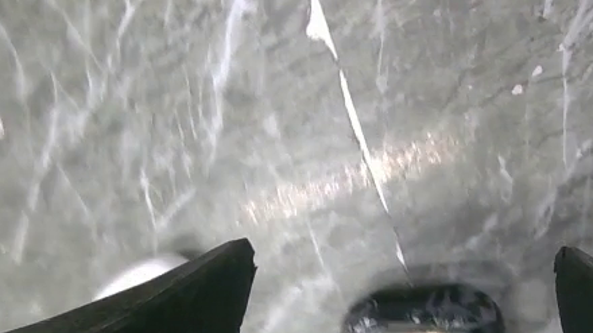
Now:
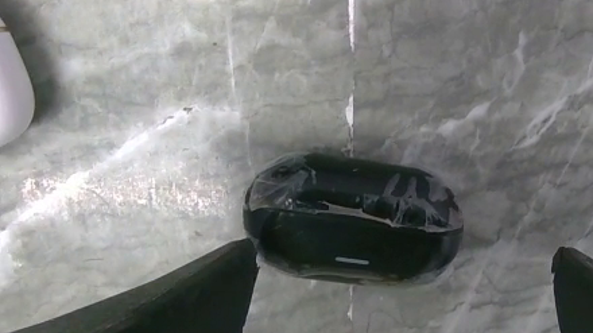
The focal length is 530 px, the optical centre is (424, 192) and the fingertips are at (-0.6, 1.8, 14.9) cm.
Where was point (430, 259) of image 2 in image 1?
out of view
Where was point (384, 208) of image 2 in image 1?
[428, 317]
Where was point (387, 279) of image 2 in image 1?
out of view
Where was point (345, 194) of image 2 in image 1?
[399, 314]
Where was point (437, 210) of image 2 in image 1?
[469, 310]
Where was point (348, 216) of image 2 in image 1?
[404, 330]
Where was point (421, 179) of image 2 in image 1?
[454, 290]
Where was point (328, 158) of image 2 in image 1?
[388, 291]
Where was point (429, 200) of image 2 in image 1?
[461, 304]
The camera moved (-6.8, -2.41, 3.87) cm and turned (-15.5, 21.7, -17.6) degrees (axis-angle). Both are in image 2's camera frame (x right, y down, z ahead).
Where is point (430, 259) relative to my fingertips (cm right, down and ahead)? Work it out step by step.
Match in image 1: out of view, so can't triangulate
Estimated depth ≈ 16.2 cm
Right of the camera = (x - centre x) * depth / focal length = (430 - 424) * 16.2 / 530 = 0.2 cm
Down from the camera = (y - centre y) * depth / focal length = (259 - 192) * 16.2 / 530 = 2.0 cm
Offset = (right, down, depth) - fingertips = (0.2, 2.0, 16.2) - (-0.6, 1.8, 14.9) = (0.8, 0.2, 1.3) cm
Between the fingers? maybe
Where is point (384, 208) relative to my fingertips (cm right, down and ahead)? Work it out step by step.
Match in image 1: (428, 317)
Lens distortion: small
Corrected for the turn = (428, 317) rotated by (15.5, -21.7, 17.6) degrees = (204, 139)
Shift in x = 204 - 384 = -180 px
Pixels from centre = 204 - 424 = -220 px
Depth = (focal length * move right - pixels from centre * move ahead) / shift = (530 * (-6.8) - (-220) * 3.87) / (-180) = (-3604 - (-851.4)) / (-180) = -2752.6 / (-180) = 15.3 cm
Right of the camera = (x - centre x) * depth / focal length = (384 - 424) * 15.3 / 530 = -1.2 cm
Down from the camera = (y - centre y) * depth / focal length = (208 - 192) * 15.3 / 530 = 0.5 cm
Offset = (right, down, depth) - fingertips = (-1.2, 0.5, 15.3) - (-0.6, 1.8, 14.9) = (-0.6, -1.3, 0.4) cm
Between the fingers? maybe
